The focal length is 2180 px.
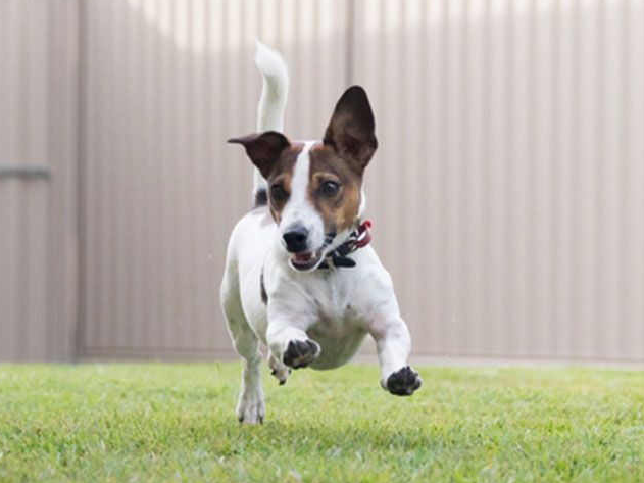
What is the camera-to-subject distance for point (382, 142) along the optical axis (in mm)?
11430

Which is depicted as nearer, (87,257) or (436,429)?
(436,429)

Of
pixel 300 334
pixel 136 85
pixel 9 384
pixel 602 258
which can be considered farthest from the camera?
pixel 136 85

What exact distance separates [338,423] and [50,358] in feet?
24.9

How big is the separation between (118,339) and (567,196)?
3.33 metres

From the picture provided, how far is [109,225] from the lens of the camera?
1290 centimetres

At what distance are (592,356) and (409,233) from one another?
128 cm

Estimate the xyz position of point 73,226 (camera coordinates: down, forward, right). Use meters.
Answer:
(-0.09, 12.95, -1.44)

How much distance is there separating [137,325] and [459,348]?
233 cm

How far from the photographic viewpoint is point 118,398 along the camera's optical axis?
6771 millimetres

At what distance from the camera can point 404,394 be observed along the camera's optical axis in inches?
174

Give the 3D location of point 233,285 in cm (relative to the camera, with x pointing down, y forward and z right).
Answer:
(11, 568, -23)

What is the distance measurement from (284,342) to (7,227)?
8289 mm

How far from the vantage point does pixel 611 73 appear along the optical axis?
1055cm

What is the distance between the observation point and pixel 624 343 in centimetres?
1061

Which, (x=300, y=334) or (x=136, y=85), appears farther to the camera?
(x=136, y=85)

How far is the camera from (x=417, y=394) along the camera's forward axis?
705 cm

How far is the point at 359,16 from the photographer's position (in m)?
11.6

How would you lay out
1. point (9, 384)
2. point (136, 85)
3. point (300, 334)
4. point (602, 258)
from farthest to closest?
point (136, 85), point (602, 258), point (9, 384), point (300, 334)

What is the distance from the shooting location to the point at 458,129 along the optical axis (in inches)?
440

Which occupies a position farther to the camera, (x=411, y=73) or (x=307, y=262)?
(x=411, y=73)

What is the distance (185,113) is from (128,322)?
4.32 feet

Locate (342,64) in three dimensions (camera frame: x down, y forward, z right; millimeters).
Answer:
(-937, 11596, 109)
